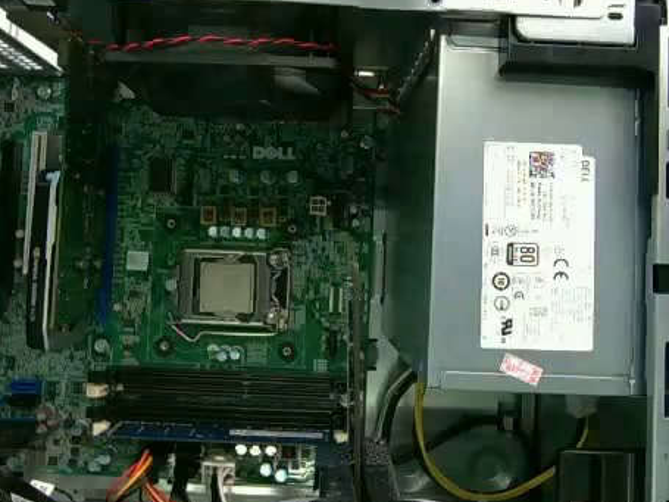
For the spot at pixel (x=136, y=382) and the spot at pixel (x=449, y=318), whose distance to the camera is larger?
The spot at pixel (x=136, y=382).
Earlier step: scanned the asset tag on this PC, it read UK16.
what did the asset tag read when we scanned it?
The asset tag read UK16.
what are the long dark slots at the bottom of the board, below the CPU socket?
Those are the RAM slots, with a memory stick fitted.
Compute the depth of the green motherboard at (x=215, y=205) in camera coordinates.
Roughly 0.355 m.
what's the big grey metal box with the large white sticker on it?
the power supply
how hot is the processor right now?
can't tell from a photo
